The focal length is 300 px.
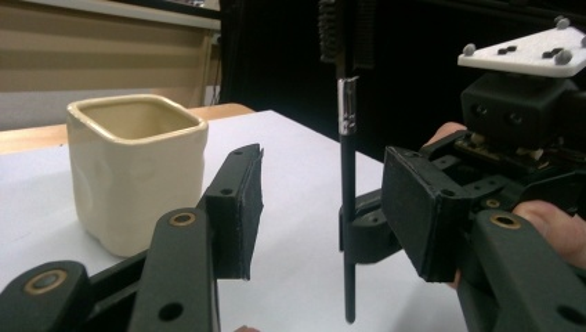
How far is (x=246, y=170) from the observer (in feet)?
0.30

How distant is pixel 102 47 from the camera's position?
1.40 metres

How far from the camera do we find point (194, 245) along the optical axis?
6.2 centimetres

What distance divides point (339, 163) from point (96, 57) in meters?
1.44

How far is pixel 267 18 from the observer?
1.34 meters

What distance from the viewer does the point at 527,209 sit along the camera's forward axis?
5.30 inches

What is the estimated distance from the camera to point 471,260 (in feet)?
0.22

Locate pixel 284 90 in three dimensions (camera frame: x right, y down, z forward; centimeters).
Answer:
(-4.1, -34.9, 138.9)

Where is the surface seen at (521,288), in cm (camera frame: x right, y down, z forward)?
(3.8, 2.0, 4.9)

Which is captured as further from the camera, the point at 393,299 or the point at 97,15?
the point at 97,15

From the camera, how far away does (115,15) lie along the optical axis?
137.7cm

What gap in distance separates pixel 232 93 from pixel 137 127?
1351mm

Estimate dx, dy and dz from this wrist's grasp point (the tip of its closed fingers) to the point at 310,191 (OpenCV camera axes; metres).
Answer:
(0.013, 0.032, 0.291)

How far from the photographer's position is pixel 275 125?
1.905 ft

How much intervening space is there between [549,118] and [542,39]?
50mm

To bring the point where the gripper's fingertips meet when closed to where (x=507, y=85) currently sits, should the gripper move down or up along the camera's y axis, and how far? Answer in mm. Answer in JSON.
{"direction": "up", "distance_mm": 44}

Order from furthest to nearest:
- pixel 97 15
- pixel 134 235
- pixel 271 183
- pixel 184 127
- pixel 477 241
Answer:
pixel 97 15, pixel 271 183, pixel 184 127, pixel 134 235, pixel 477 241

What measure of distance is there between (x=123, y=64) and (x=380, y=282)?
1.66 meters

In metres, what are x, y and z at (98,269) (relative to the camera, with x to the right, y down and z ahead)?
(-0.150, 0.079, 0.229)

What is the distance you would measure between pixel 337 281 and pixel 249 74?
1375 mm

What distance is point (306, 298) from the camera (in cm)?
25.3

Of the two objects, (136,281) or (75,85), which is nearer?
(136,281)

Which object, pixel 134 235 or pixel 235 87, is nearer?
pixel 134 235

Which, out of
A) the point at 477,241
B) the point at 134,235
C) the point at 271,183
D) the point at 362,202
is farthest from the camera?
the point at 271,183

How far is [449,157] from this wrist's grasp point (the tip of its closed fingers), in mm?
107

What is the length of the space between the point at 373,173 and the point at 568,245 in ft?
1.20

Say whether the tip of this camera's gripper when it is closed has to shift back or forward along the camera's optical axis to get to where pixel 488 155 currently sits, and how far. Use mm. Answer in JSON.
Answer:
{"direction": "forward", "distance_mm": 53}
